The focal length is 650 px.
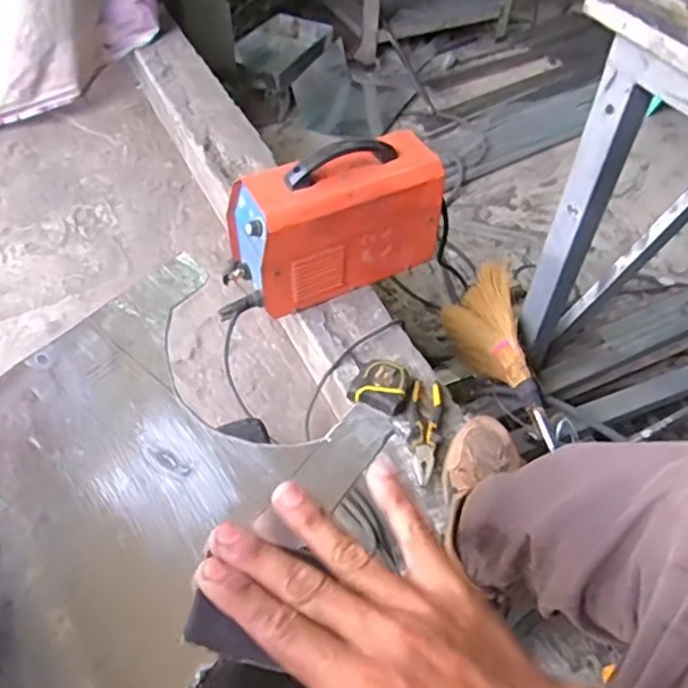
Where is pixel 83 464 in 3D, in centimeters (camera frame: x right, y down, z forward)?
(-13.1, 6.1, 32.6)

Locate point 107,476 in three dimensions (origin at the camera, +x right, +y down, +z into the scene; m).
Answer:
(-0.120, 0.067, 0.327)

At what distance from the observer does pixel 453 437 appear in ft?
3.026

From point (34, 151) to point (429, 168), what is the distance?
1.038 m

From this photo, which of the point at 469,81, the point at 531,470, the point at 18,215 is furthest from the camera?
the point at 469,81

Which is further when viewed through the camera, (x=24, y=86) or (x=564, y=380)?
(x=24, y=86)

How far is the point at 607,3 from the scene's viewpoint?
2.436 ft

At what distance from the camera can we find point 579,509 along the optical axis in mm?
532

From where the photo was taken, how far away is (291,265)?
3.283ft

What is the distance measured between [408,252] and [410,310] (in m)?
0.518

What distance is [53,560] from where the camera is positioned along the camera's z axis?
29.8 cm

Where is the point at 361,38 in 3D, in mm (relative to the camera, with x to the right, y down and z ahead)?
(62, -1072, 2268)

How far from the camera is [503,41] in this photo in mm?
2548

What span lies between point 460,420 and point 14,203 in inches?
43.65

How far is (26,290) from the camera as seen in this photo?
1.275 metres

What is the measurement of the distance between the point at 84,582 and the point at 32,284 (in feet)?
3.721

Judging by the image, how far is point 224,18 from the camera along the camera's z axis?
6.450 ft

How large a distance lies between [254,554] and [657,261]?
1716 mm

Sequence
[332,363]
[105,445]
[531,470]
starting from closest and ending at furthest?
[105,445] < [531,470] < [332,363]

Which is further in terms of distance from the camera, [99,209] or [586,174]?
[99,209]

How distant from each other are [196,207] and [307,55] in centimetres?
111.3

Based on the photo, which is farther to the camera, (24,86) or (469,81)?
(469,81)

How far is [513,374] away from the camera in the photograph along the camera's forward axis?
3.723 feet
